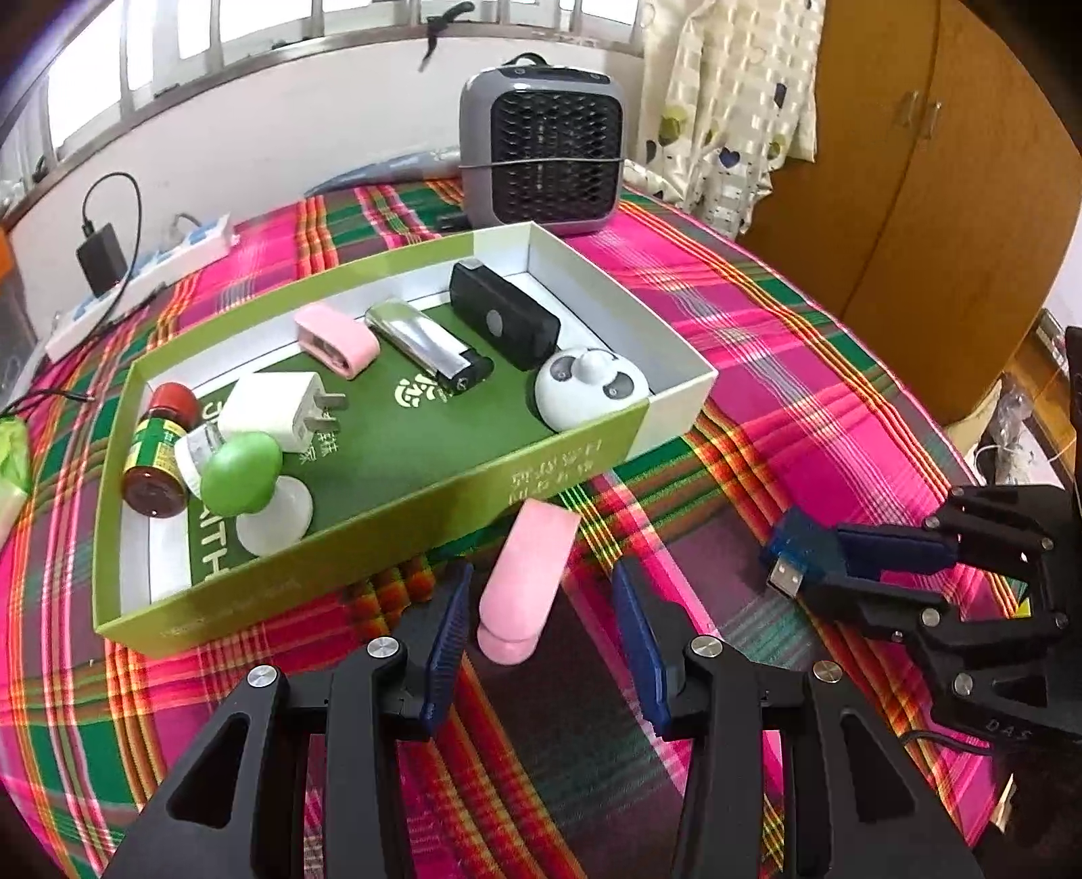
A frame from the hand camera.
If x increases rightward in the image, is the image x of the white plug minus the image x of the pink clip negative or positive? negative
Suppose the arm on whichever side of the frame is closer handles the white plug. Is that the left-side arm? yes
